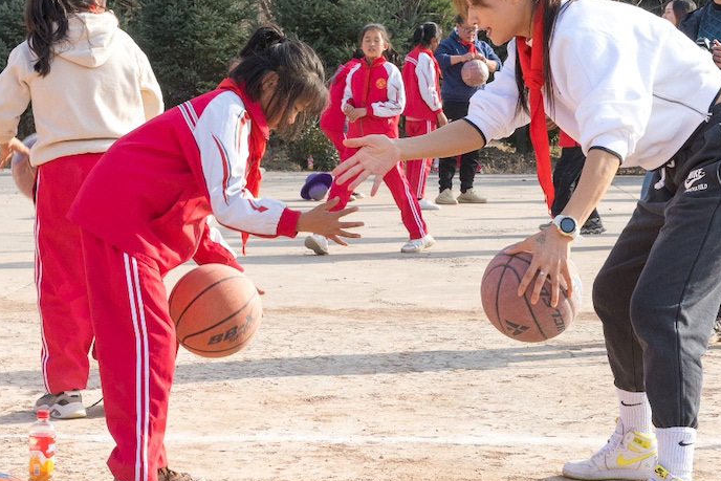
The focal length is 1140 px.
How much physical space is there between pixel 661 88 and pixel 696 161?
0.29 meters

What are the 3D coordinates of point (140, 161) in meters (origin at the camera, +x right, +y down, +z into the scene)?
(-0.81, -0.29, 4.21)

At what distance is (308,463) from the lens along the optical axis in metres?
4.74

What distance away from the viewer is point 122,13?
97.8 ft

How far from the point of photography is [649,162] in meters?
3.96

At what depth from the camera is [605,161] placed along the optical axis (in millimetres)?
3415

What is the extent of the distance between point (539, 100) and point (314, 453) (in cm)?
187

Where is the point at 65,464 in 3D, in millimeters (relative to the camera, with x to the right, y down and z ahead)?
(-1222, 929, 4784)

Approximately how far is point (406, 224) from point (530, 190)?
7077 mm

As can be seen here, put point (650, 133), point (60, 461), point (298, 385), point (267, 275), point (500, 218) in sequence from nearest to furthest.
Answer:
point (650, 133) < point (60, 461) < point (298, 385) < point (267, 275) < point (500, 218)

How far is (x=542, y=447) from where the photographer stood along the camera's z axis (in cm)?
494

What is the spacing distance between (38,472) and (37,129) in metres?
1.87

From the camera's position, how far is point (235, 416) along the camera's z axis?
549cm

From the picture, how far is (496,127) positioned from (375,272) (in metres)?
5.52

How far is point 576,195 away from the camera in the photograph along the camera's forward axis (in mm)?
3475

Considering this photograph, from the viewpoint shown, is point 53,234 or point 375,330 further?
point 375,330

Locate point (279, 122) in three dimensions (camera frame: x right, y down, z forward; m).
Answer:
(-0.31, -0.45, 4.33)

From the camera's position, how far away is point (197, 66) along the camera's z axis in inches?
1038

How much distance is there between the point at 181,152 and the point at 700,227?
74.0 inches

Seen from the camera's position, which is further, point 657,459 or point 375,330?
point 375,330

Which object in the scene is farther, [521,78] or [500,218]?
[500,218]

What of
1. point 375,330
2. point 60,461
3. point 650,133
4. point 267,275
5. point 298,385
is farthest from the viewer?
point 267,275

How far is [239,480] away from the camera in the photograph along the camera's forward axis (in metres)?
4.55
